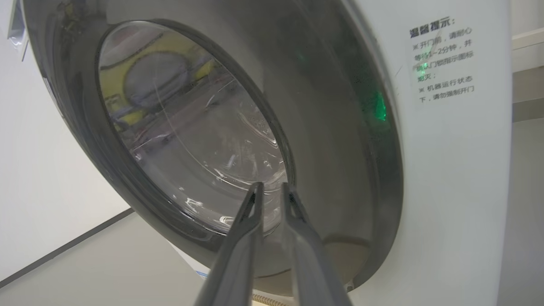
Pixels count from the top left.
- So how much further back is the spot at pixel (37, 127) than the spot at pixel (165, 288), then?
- 44.4 cm, approximately.
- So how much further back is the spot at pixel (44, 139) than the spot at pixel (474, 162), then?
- 107.2 cm, approximately.
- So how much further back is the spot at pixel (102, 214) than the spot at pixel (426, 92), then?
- 128.6 cm, approximately.
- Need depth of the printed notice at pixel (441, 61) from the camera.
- About 11.2 cm from the camera.
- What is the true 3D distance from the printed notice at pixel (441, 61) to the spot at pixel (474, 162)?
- Approximately 6.3 cm.
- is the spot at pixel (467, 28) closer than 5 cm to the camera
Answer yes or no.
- no
